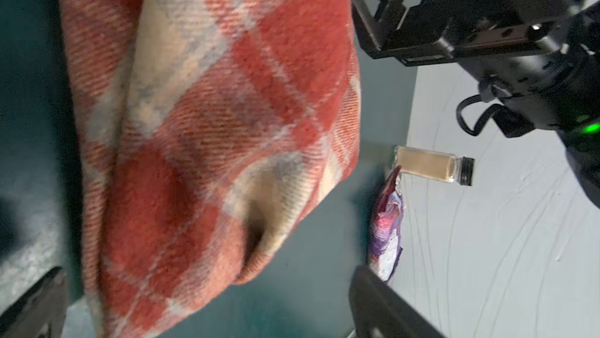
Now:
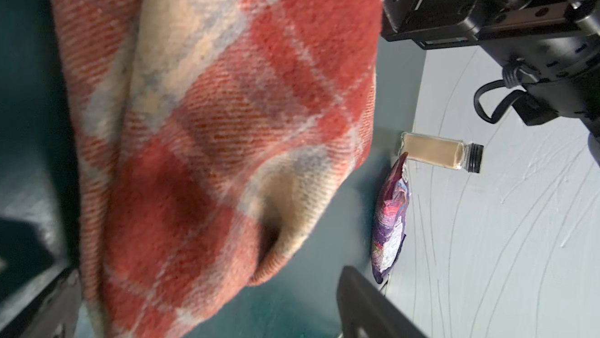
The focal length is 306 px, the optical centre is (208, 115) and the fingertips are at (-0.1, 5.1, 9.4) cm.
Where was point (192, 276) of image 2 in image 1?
[181, 269]
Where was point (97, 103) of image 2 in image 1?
[99, 113]
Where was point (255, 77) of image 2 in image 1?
[236, 91]
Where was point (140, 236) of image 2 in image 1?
[135, 231]
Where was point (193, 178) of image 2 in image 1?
[181, 180]
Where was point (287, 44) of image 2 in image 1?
[264, 63]
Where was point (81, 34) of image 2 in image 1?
[86, 54]
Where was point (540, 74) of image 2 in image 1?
[513, 89]
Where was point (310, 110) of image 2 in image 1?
[284, 120]
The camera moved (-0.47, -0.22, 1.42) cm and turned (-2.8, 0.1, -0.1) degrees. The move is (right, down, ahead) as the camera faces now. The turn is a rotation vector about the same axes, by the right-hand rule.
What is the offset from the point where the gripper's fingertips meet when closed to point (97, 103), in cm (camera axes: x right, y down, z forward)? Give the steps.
Same point in image 1: (99, 113)
Lens distortion: small
Corrected for the turn = (99, 113) rotated by (2.8, -0.1, 0.1) degrees = (98, 98)
Shift in y = 98 - 103 = -5 px, too small to triangulate
Estimated depth ≈ 8.4 cm
Right of the camera = (x - centre x) · depth / focal length = (97 - 208) · 8.4 / 306 = -3.0 cm
Down from the camera = (y - centre y) · depth / focal length = (103 - 115) · 8.4 / 306 = -0.3 cm
Offset = (right, down, depth) - fingertips = (-3.0, -0.3, 8.4) - (-0.1, 5.1, 9.4) = (-2.9, -5.4, -1.0) cm
If I closed now, would that point be between the fingertips? no
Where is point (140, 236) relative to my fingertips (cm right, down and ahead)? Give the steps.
Same point in image 1: (135, 231)
Lens distortion: small
Corrected for the turn = (135, 231) rotated by (2.8, -0.1, 0.1) degrees = (135, 214)
Shift in y = 214 - 236 = -22 px
Pixels from centre = 214 - 115 = 99 px
Depth = (focal length · move down - pixels from centre · move ahead) / shift = (306 · (-0.22) - 99 · 1.42) / (-22) = (-67.32 - 140.58) / (-22) = -207.9 / (-22) = 9.5 cm
Right of the camera ≈ -2.1 cm
Down from the camera ≈ 3.5 cm
Offset = (right, down, depth) - fingertips = (-2.1, 3.5, 9.5) - (-0.1, 5.1, 9.4) = (-2.0, -1.6, 0.1) cm
If I closed now, would that point be between the fingertips? maybe
